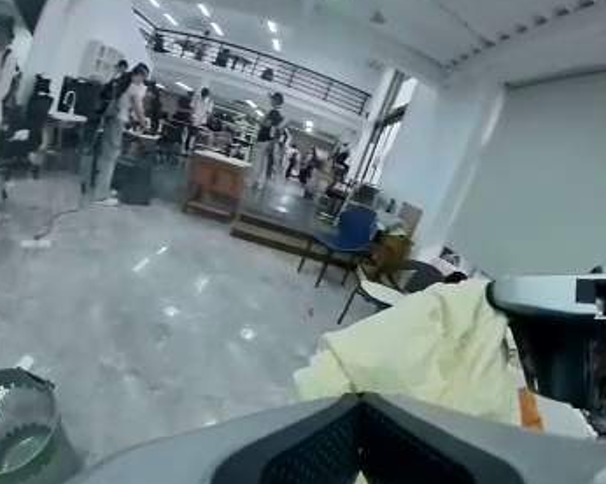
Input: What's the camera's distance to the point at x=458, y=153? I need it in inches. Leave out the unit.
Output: 91.6
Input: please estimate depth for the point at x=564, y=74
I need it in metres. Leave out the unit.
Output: 1.309
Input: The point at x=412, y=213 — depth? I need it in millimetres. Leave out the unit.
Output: 2950
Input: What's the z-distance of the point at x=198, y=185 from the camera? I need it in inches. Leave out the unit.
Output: 125.9
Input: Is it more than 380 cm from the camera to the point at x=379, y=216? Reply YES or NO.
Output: NO
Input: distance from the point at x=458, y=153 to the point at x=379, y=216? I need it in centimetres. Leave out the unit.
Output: 105.8
